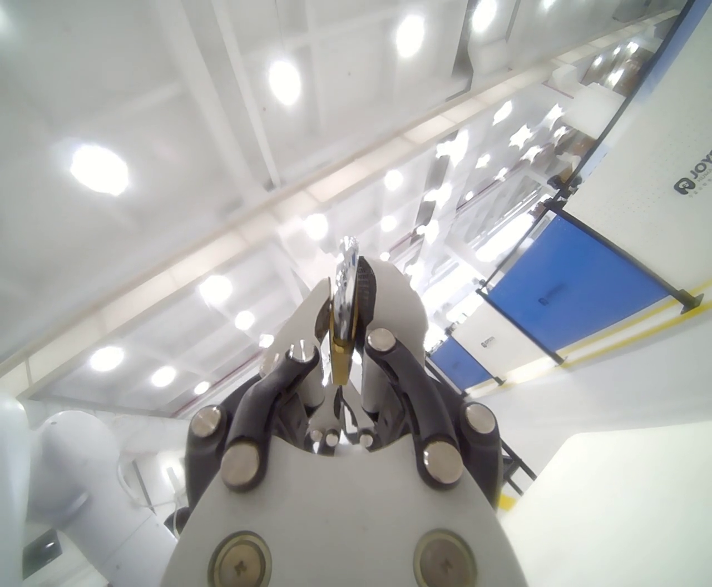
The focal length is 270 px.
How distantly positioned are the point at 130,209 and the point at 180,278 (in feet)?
2.615

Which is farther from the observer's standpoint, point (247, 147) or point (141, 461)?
point (141, 461)

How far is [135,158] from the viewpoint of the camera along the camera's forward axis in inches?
89.14

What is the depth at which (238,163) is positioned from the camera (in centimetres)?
283.1

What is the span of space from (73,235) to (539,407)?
4.596 meters

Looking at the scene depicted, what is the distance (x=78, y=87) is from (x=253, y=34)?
1.429 meters

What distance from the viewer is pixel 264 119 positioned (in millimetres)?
2718

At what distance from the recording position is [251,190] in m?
3.108

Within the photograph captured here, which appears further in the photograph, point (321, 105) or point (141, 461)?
point (141, 461)

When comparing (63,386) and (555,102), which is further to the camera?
(555,102)

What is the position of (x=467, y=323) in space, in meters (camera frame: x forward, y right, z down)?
(3.790, 1.713, 0.582)

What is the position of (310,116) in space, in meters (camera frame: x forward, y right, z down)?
(2.975, -0.425, -1.885)

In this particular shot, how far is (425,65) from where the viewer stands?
11.001ft

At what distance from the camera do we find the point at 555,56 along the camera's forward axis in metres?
4.175

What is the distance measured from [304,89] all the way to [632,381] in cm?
373.7

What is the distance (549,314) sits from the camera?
105.04 inches

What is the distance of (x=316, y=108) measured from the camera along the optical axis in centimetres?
294.7
